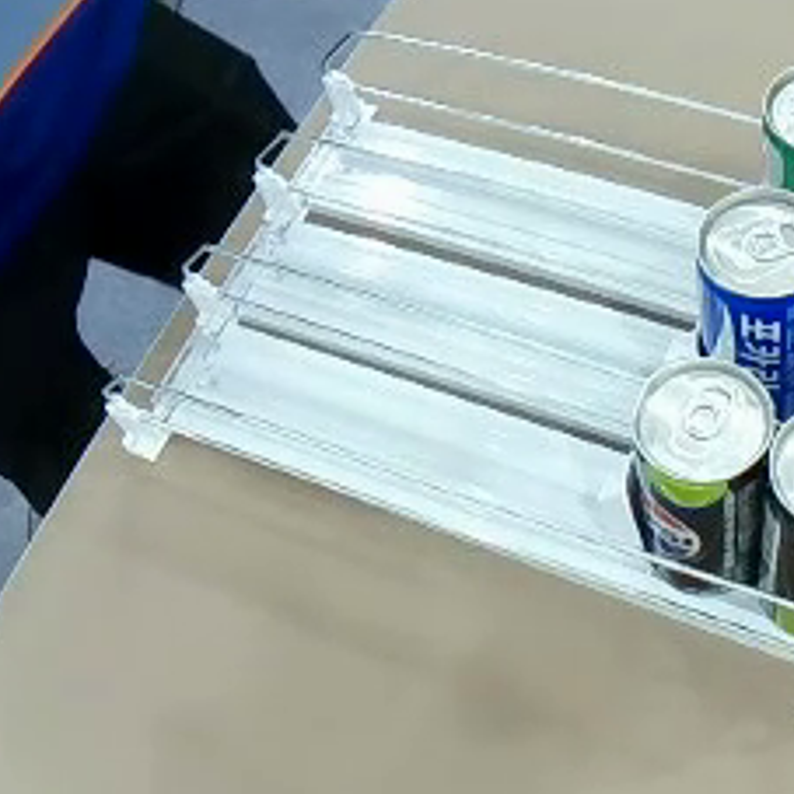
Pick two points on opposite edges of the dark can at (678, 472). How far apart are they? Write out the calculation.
Actual span ≈ 4.7 cm
Endpoints: (631, 467), (759, 481)
Span in the image = √((759 − 631)² + (481 − 467)²) = 129 px
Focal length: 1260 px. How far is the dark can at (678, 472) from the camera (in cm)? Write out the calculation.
Distance from the camera = focal length × actual span ÷ span in the image = 1260 × 4.7 ÷ 129 = 45.9 cm
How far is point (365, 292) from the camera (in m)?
0.636
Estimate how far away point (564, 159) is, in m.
0.662
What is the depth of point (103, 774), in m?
0.552
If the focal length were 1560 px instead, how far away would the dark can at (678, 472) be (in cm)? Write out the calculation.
Distance from the camera = focal length × actual span ÷ span in the image = 1560 × 4.7 ÷ 129 = 56.8 cm
